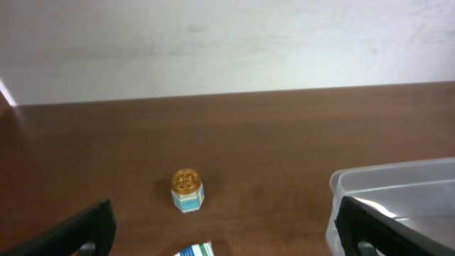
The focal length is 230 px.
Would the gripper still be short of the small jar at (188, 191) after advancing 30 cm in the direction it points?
No

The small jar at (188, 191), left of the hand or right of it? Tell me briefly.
Left, as far as I can tell.

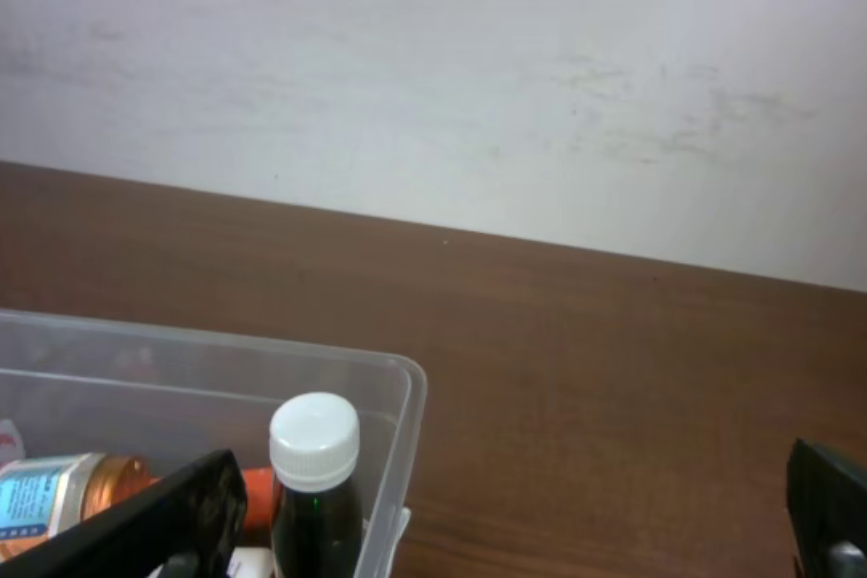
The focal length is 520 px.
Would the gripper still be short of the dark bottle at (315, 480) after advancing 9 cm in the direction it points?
No

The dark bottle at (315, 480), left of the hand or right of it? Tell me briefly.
Left, as far as I can tell.

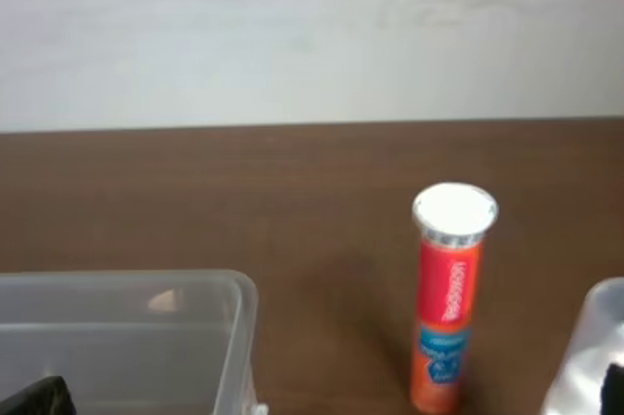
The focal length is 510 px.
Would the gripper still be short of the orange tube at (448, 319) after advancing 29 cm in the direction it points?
No

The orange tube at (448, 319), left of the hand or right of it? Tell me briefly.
Right, as far as I can tell.

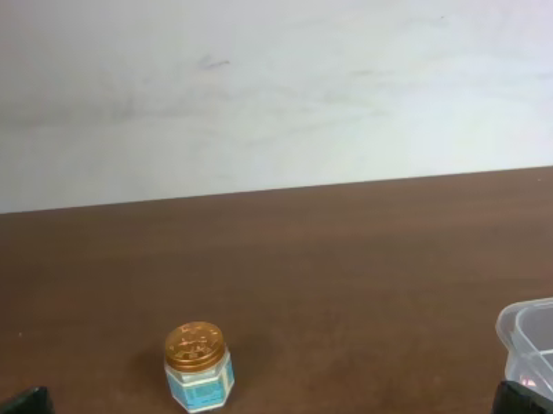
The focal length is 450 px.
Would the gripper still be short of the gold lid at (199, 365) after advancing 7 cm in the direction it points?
Yes

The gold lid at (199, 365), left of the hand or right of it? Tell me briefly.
Left, as far as I can tell.

